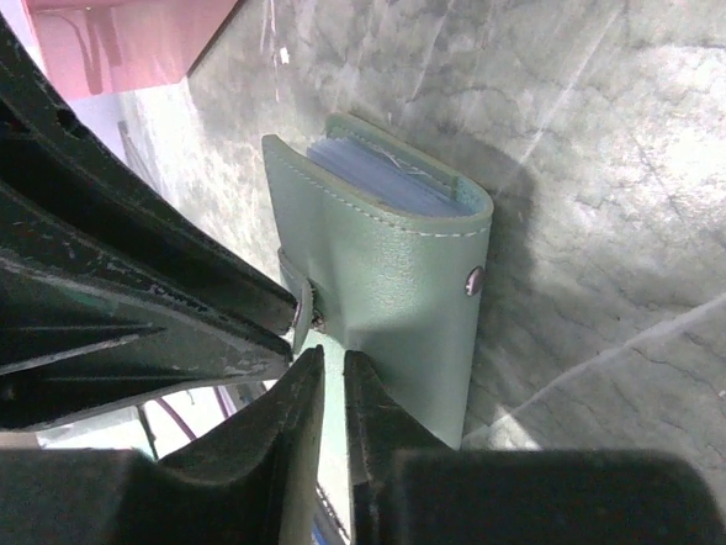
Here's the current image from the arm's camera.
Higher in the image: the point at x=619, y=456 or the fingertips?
The fingertips.
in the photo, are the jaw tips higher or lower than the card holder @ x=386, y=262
Lower.
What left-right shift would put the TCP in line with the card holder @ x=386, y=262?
1.3 cm to the right.
